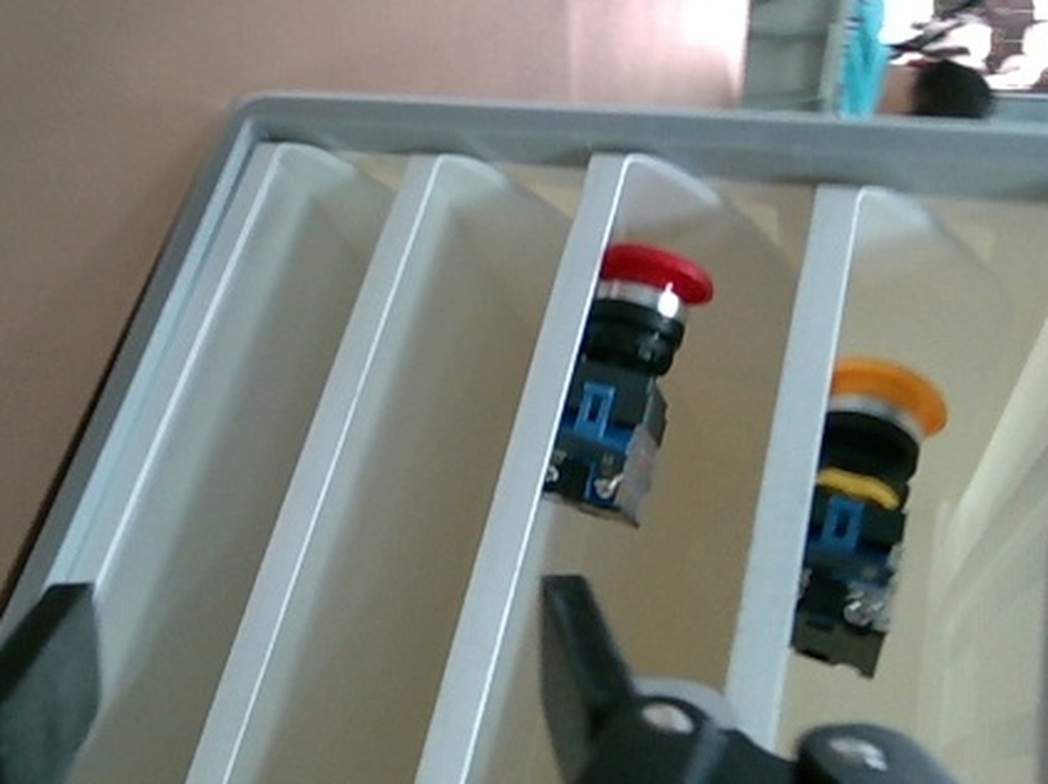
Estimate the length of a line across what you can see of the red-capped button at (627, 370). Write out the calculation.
Physical size ~ 7.7 cm
Edge pixels: (584, 509), (665, 251)
Size in pixels = sqrt((665 - 584)**2 + (509 - 251)**2) = 270 px
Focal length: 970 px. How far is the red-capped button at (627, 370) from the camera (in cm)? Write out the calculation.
Distance = focal length * physical size / size in pixels = 970 * 7.7 / 270 = 27.7 cm
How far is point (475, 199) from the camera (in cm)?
34.0
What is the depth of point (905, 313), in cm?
29.2
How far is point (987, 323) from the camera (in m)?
0.293
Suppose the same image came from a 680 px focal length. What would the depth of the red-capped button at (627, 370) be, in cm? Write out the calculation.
Distance = focal length * physical size / size in pixels = 680 * 7.7 / 270 = 19.4 cm
